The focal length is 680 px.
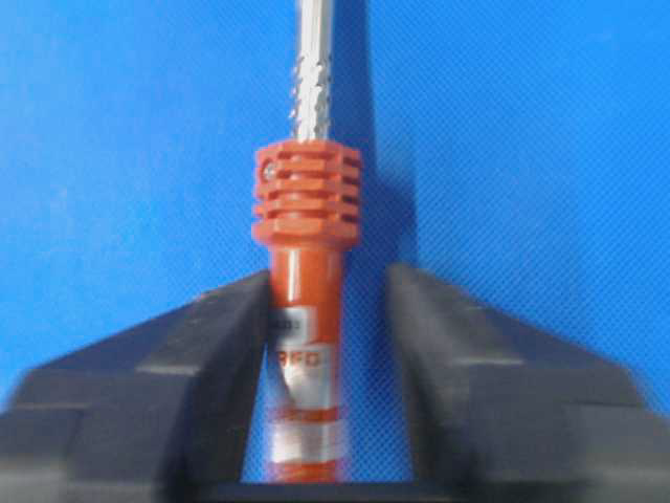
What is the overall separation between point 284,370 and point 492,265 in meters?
0.052

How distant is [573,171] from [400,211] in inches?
1.53

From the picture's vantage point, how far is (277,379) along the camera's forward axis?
0.144 metres

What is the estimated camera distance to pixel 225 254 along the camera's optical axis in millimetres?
164

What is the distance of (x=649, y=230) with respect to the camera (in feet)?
0.477

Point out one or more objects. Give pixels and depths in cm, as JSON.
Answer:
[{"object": "soldering iron", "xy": [306, 303], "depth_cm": 14.4}]

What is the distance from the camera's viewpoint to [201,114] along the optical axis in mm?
168

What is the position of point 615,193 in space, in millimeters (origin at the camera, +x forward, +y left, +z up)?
(148, -62, 15)

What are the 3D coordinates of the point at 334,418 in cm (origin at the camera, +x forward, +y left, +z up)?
(14.4, -0.1, -3.3)

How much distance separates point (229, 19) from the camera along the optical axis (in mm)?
169

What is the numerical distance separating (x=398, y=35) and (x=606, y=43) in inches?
1.84

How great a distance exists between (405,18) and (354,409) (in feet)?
0.303

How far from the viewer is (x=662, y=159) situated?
0.146m

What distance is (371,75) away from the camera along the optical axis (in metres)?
0.161

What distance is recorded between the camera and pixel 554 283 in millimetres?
149
